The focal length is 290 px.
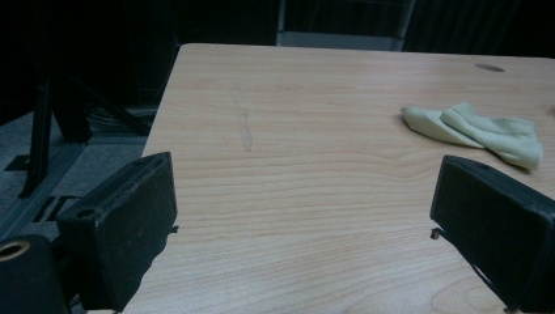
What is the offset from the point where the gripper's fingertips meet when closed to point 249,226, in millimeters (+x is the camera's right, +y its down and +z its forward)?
(-26, 33, 53)

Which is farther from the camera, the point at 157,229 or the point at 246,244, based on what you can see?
the point at 246,244

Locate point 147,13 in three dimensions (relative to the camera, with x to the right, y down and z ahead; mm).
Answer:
(-494, -544, 1068)

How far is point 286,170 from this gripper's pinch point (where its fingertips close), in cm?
10.1

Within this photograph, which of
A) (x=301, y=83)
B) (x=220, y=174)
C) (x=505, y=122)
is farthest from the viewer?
(x=301, y=83)

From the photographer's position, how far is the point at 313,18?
1.24 metres

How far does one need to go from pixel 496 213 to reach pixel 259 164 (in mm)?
164

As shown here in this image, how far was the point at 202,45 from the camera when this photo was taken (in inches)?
19.75

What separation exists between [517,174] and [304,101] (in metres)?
0.21

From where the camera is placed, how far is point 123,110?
1.19 meters

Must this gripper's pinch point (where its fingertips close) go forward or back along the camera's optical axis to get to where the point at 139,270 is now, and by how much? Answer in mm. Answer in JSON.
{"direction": "back", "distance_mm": 44}

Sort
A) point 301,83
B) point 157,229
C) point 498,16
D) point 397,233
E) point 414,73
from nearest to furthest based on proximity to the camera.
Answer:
point 157,229
point 397,233
point 301,83
point 414,73
point 498,16

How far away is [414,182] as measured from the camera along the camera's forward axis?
0.704 ft

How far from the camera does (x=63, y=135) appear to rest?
3.720ft

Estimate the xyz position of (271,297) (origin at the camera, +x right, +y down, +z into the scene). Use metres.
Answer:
(-0.003, 0.066, 0.133)

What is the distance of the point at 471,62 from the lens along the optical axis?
0.55 m

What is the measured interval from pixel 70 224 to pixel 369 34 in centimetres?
148.0

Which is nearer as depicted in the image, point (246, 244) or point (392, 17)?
point (246, 244)

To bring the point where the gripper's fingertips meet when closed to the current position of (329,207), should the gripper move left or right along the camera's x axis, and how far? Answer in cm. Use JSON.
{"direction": "right", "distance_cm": 2.4}

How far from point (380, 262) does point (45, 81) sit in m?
1.22

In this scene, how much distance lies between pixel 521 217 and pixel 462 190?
18 mm

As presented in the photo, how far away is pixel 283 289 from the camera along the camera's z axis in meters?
0.14

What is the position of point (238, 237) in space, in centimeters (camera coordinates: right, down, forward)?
(-2.2, 4.5, 16.0)

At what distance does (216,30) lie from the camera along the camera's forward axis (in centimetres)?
117.8

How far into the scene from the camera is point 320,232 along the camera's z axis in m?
0.17

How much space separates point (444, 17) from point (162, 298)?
157.9 centimetres

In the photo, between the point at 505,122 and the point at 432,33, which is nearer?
the point at 505,122
